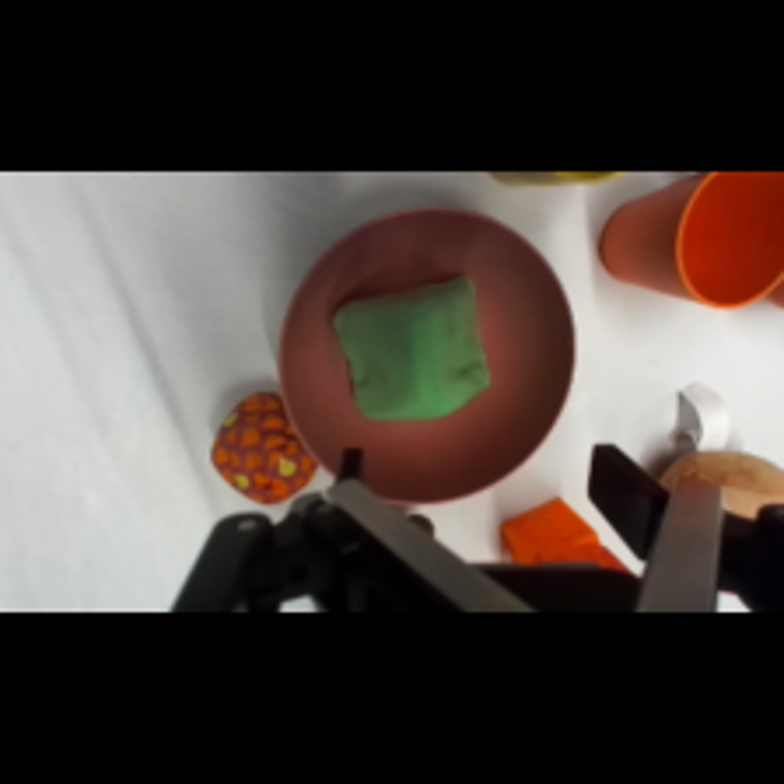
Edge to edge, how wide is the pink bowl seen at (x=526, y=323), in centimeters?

17.3 cm

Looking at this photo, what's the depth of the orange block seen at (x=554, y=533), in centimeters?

32.6 cm

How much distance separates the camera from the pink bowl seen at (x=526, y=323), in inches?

10.8 in

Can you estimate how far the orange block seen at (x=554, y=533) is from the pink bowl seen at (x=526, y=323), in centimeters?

16.6 cm

